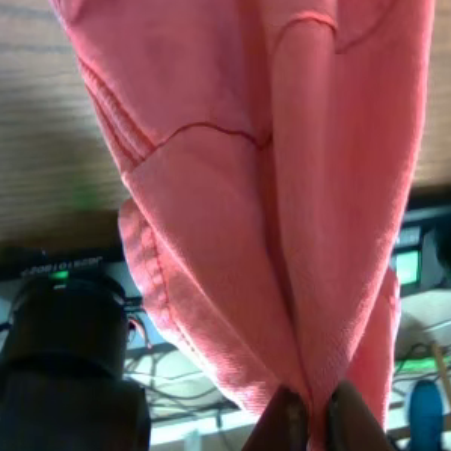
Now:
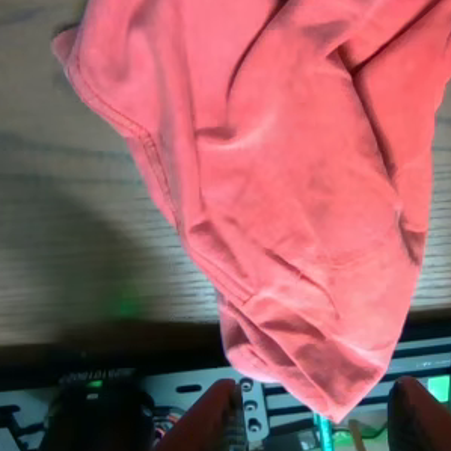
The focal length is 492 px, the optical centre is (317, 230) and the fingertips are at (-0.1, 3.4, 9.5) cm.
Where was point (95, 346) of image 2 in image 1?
[55, 241]
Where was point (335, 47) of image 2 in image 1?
out of view
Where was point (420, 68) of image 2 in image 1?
out of view
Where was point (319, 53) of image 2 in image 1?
out of view
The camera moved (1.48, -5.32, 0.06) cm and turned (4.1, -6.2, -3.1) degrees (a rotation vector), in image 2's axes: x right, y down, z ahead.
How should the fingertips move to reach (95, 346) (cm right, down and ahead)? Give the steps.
In image 1: (55, 241)
Lens distortion: small
With the camera's turn undone = (55, 241) rotated by (-4.1, 6.2, 3.1) degrees = (118, 263)
Shift in y = 263 - 346 = -83 px
Pixels from centre = 263 - 230 = 33 px
Depth = (focal length * move down - pixels from centre * move ahead) / shift = (492 * (-5.32) - 33 * 0.06) / (-83) = (-2617.44 - 1.98) / (-83) = -2619.42 / (-83) = 31.6 cm
Right of the camera = (x - centre x) * depth / focal length = (95 - 317) * 31.6 / 492 = -14.3 cm
Down from the camera = (y - centre y) * depth / focal length = (346 - 230) * 31.6 / 492 = 7.5 cm
Offset = (right, down, depth) - fingertips = (-14.3, 7.5, 31.6) - (-0.1, 3.4, 9.5) = (-14.2, 4.1, 22.1) cm
Would closing now pinch that exact spot? no
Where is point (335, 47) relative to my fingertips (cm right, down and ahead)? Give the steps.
In image 1: out of view, so can't triangulate
Depth by eye ~ 22.9 cm
Right of the camera = (x - centre x) * depth / focal length = (335 - 317) * 22.9 / 492 = 0.8 cm
Down from the camera = (y - centre y) * depth / focal length = (47 - 230) * 22.9 / 492 = -8.5 cm
Offset = (right, down, depth) - fingertips = (0.8, -8.5, 22.9) - (-0.1, 3.4, 9.5) = (0.9, -11.9, 13.4) cm
Would closing now pinch that exact spot? no
